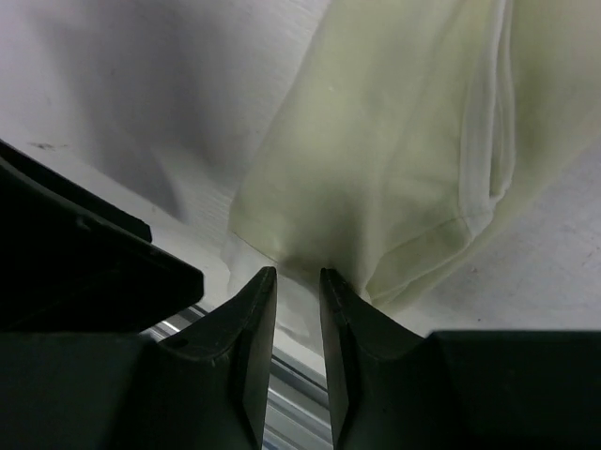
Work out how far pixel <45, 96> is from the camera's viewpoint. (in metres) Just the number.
0.184

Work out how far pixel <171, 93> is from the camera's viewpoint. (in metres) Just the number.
0.157

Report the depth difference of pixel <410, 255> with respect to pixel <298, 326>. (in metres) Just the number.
-0.036

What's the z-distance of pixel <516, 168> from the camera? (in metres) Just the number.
0.121

